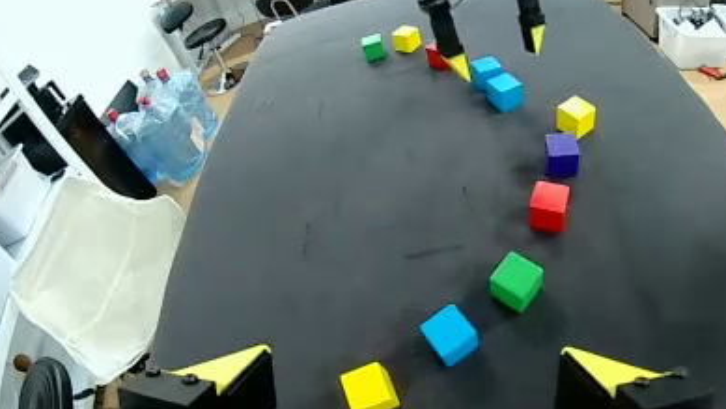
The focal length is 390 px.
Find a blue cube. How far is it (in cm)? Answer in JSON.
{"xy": [446, 331], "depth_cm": 26.9}
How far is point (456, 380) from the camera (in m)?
0.272
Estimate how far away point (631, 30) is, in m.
0.509
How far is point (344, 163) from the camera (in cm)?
44.5
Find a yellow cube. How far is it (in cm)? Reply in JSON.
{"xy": [368, 387], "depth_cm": 25.3}
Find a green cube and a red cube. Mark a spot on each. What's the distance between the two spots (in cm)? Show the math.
Green cube: at (517, 277), depth ~ 28.3 cm
Red cube: at (551, 197), depth ~ 31.9 cm
Gap in the image plane ~ 7.2 cm
Depth gap = 31.9 - 28.3 = 3.6 cm
Distance = sqrt(gap in the image plane**2 + depth gap**2) = sqrt(7.2**2 + 3.6**2) = 8.0 cm
